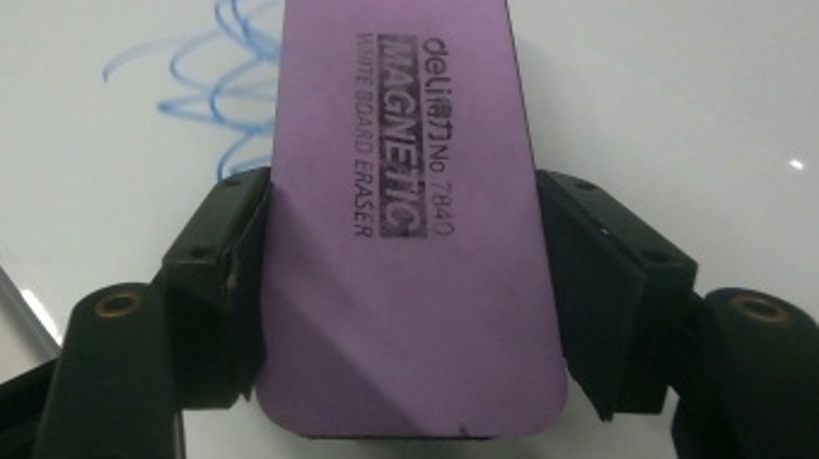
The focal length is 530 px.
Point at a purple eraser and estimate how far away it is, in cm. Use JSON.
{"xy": [411, 337], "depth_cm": 7.7}
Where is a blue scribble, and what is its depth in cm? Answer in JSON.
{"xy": [228, 93], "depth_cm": 16.5}
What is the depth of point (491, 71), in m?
0.092
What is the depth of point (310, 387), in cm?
7.6
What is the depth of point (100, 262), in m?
0.144
